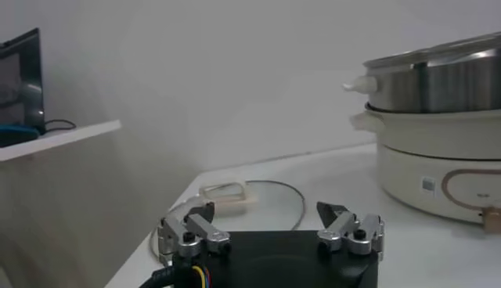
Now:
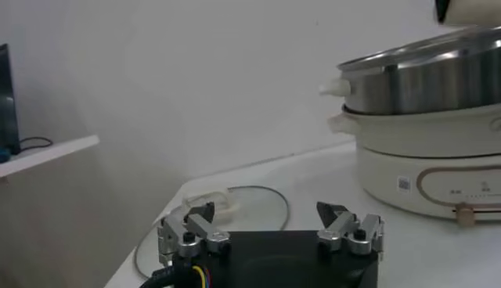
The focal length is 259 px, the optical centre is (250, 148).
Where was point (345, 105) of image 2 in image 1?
[369, 103]
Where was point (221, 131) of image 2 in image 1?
[238, 125]
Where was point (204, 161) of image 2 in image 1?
[219, 154]
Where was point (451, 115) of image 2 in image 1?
[485, 115]
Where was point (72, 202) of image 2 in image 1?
[88, 186]
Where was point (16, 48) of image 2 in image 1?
[45, 33]
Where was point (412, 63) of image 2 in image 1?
[444, 61]
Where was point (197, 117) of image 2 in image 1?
[215, 109]
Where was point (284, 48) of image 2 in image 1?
[307, 46]
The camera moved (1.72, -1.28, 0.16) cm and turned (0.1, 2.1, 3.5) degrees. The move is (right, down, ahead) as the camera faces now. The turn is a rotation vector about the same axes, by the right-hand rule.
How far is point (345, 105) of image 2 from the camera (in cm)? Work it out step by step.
Match in image 1: (369, 103)
Lens distortion: small
Without the rotation = (369, 103) rotated by (-0.1, -2.1, -3.5) degrees = (355, 97)
Shift in x = 355 - 345 = 10 px
Pixels from centre = 355 - 250 = 105 px
Depth = (focal length * move right - pixels from centre * move ahead) / shift = (259 * 1.72 - 105 * 0.16) / 10 = (445.48 - 16.8) / 10 = 428.68 / 10 = 42.9 cm
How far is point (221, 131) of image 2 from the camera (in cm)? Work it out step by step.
Match in image 1: (238, 125)
Lens distortion: small
Without the rotation = (238, 125) rotated by (-0.1, -2.1, -3.5) degrees = (227, 126)
Shift in x = 227 - 221 = 6 px, too small to triangulate
Estimated depth ~ 72.6 cm
